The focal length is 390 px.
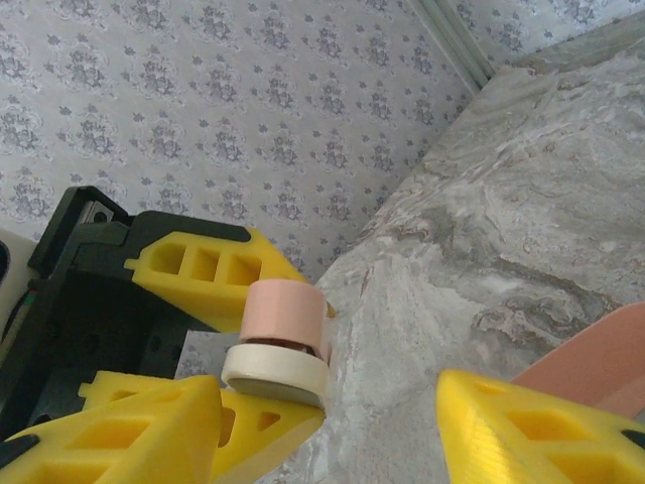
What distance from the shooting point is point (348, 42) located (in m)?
0.627

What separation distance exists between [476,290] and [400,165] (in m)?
0.389

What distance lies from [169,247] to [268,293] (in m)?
0.047

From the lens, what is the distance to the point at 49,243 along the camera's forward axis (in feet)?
0.442

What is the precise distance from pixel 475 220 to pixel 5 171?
0.566 metres

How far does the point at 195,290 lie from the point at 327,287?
439 mm

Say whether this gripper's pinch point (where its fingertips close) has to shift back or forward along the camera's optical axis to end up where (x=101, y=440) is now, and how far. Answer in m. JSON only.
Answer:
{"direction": "back", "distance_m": 0.022}

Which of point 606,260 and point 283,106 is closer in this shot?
point 606,260

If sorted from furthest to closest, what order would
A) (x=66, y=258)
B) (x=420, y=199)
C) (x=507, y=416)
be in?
(x=420, y=199)
(x=66, y=258)
(x=507, y=416)

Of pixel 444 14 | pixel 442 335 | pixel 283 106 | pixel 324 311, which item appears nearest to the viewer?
pixel 324 311

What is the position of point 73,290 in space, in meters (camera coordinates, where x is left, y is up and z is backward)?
(0.081, -0.016, -0.126)

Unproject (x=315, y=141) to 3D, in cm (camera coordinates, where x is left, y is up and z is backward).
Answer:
(1.3, 16.1, -63.0)

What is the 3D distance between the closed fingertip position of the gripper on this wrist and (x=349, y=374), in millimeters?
310

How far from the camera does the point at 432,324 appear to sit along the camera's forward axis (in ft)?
1.155

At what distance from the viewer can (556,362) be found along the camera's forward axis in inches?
8.11

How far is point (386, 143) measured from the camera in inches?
26.55

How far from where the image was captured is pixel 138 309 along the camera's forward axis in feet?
0.489

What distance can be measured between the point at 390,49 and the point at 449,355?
1.754ft

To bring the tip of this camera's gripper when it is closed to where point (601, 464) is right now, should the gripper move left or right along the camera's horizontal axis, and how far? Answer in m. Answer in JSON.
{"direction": "right", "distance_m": 0.041}

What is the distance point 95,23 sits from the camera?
50.2 cm

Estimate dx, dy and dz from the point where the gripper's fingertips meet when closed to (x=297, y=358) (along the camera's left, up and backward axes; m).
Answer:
(0.007, 0.008, 0.000)

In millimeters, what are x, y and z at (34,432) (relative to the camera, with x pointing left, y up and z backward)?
(50, -32, -67)

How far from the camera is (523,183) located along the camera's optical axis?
0.398 meters

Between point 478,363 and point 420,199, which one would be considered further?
point 420,199

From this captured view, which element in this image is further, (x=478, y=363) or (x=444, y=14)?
(x=444, y=14)

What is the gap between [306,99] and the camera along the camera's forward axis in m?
0.616

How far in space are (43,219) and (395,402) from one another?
19.32 inches
